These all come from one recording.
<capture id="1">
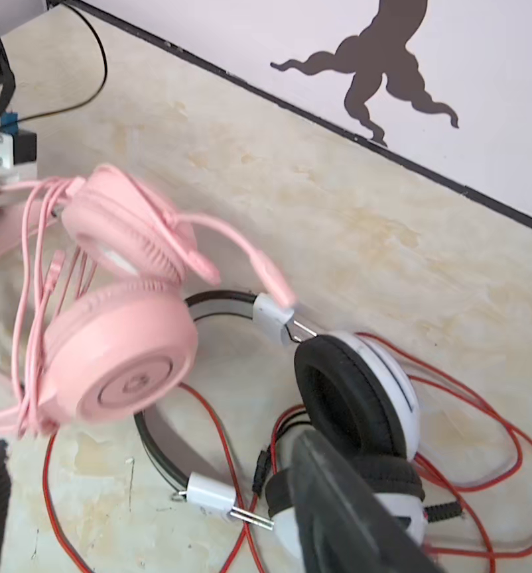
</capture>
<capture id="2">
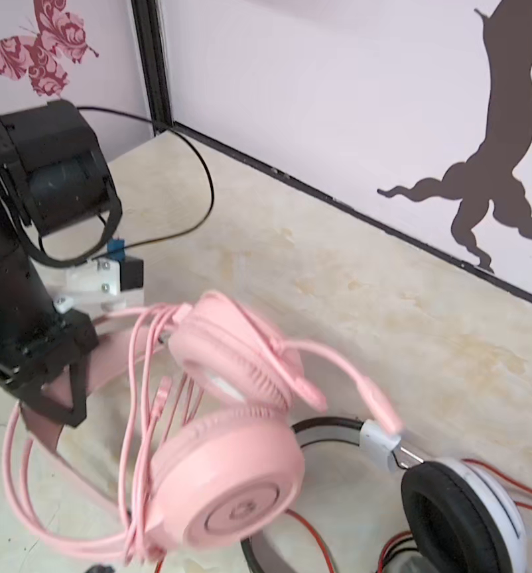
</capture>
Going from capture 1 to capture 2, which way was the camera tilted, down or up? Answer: Up
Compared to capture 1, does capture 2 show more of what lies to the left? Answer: Yes
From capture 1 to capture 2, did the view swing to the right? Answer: No
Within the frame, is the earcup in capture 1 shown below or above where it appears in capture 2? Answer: Above
